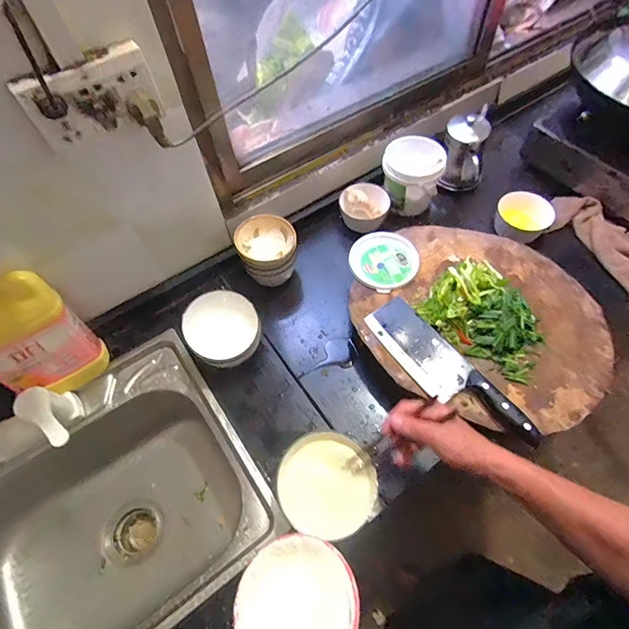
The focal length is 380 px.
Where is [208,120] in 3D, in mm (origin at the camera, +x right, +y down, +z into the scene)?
(-165, -302, 588)

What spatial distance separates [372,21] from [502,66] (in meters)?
0.326

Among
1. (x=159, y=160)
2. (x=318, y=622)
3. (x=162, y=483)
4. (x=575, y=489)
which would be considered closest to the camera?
(x=318, y=622)

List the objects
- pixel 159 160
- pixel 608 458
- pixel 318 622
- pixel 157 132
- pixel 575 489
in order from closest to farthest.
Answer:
pixel 318 622 → pixel 575 489 → pixel 157 132 → pixel 159 160 → pixel 608 458

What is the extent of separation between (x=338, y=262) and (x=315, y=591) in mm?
586

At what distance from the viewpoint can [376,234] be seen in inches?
28.59

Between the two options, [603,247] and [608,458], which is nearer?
[603,247]

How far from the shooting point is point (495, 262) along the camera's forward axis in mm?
703

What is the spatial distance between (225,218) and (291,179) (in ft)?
0.539

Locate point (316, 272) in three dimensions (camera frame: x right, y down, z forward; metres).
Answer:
(0.006, -0.089, 0.807)

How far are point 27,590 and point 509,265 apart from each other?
3.323 feet

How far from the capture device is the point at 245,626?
356 mm

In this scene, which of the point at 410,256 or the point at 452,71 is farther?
the point at 452,71

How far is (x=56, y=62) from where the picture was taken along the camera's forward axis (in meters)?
0.408

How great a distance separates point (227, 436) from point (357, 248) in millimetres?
401

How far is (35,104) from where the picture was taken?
0.414 meters

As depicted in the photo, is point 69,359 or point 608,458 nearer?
point 69,359

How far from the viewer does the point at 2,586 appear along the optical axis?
66.3 centimetres

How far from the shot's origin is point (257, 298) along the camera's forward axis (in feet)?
2.568

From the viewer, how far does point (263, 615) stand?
363 mm

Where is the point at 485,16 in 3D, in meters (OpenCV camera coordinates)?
(0.348, -0.607, 0.756)

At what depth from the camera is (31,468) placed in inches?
29.21

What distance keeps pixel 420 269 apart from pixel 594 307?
0.290m
